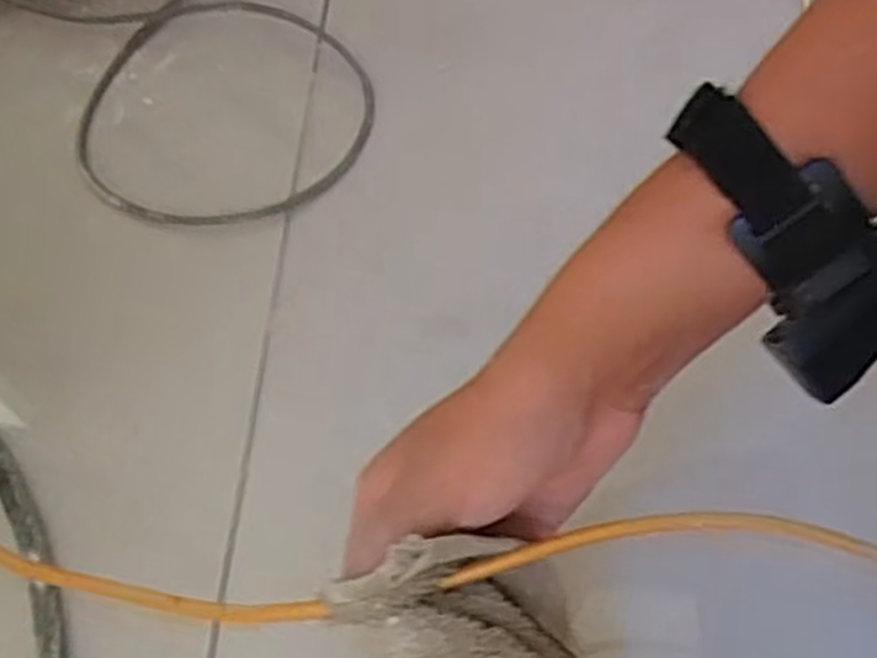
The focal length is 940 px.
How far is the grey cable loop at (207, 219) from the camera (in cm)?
53.2
